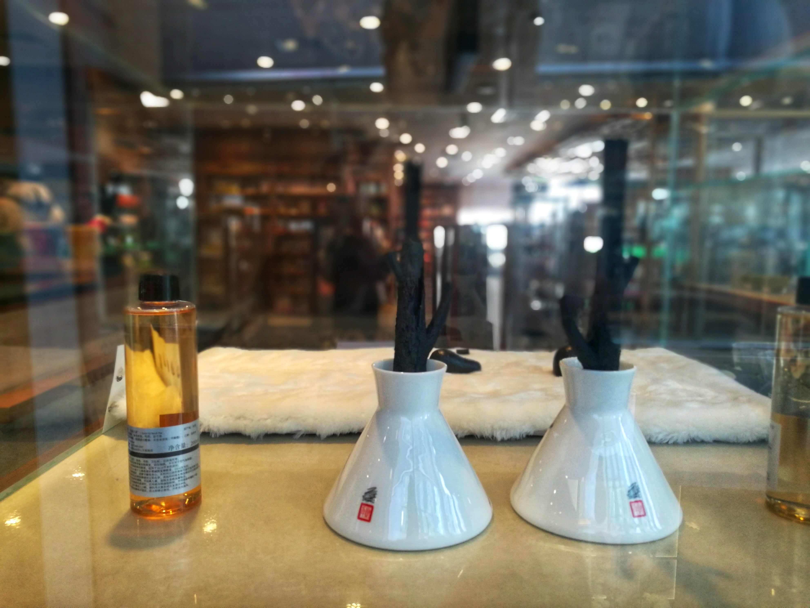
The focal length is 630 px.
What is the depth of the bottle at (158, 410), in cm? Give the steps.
Edges: (157, 274), (166, 515)
True span ≈ 17.8 cm
Span in pixels = √((166 − 157)² + (515 − 274)²) = 241 px
Distance from the camera = focal length × true span / span in pixels = 630 × 17.8 / 241 = 46.5 cm
